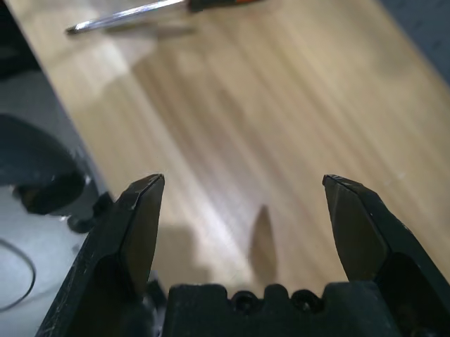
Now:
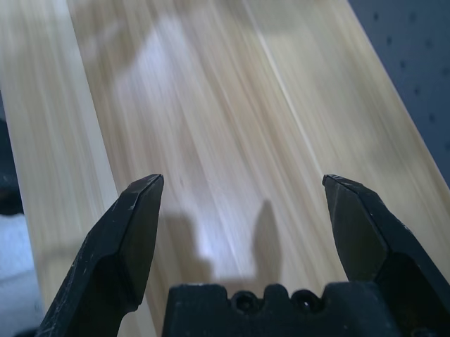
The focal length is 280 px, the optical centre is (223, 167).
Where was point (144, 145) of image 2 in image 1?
[179, 89]
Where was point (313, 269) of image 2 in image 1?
[346, 163]
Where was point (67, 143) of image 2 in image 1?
[114, 99]
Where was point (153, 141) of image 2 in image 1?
[187, 85]
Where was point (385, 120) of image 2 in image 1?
[378, 33]
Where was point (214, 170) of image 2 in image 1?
[245, 99]
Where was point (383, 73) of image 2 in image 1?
out of view
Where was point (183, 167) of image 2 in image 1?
[218, 101]
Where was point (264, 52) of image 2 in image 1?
out of view
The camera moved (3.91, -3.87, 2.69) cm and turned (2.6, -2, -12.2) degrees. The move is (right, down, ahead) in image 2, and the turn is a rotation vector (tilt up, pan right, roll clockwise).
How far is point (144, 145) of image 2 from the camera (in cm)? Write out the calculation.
Match in image 1: (179, 89)
Lens distortion: small
Without the rotation = (179, 89) rotated by (-2.6, 2, 12.2) degrees = (205, 96)
Shift in x = 205 - 144 = 61 px
Pixels from centre = 205 - 223 = -18 px
Depth = (focal length · move right - pixels from centre · move ahead) / shift = (280 · 3.91 - (-18) · 2.69) / 61 = (1094.8 - (-48.42)) / 61 = 1143.22 / 61 = 18.7 cm
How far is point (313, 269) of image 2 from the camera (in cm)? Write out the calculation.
Match in image 1: (346, 163)
Lens distortion: small
Without the rotation = (346, 163) rotated by (-2.6, 2, 12.2) degrees = (355, 203)
Shift in y = 203 - 269 = -66 px
Pixels from centre = 203 - 167 = 36 px
Depth = (focal length · move down - pixels from centre · move ahead) / shift = (280 · (-3.87) - 36 · 2.69) / (-66) = (-1083.6 - 96.84) / (-66) = -1180.44 / (-66) = 17.9 cm
